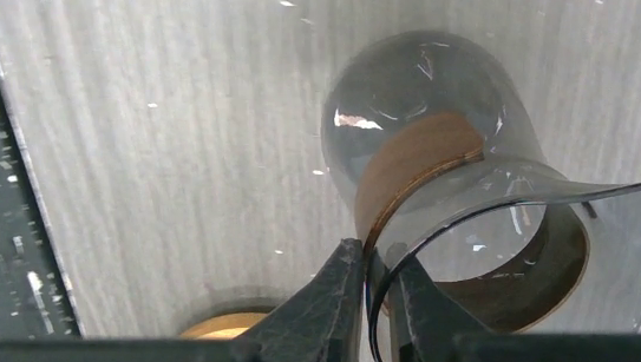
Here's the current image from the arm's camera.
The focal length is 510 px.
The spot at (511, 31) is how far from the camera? 21.5 centimetres
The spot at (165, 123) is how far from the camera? 23.4 centimetres
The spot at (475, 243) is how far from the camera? 14.6 centimetres
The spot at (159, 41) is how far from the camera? 21.8 centimetres
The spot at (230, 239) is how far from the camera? 26.3 centimetres
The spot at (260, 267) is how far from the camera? 27.1 centimetres
